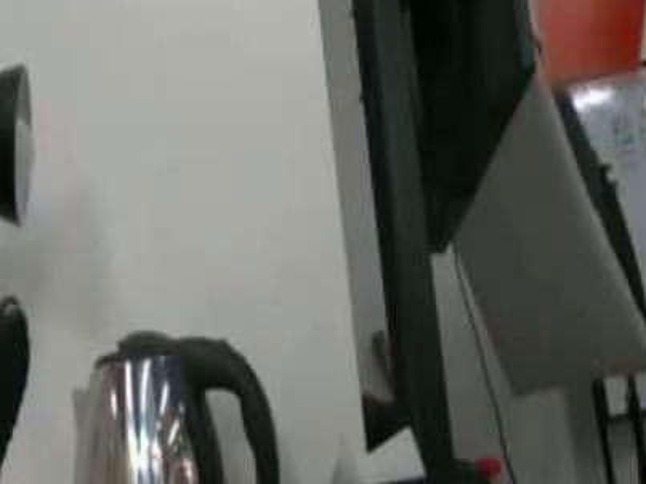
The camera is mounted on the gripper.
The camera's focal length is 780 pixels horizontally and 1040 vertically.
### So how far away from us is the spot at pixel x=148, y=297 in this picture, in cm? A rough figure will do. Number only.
88

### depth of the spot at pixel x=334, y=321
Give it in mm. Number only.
880

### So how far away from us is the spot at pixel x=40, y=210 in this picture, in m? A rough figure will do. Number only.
0.89

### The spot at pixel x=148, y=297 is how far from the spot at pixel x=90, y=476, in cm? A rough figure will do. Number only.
19

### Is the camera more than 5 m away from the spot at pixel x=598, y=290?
No

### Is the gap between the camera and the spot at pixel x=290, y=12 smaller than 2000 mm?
Yes

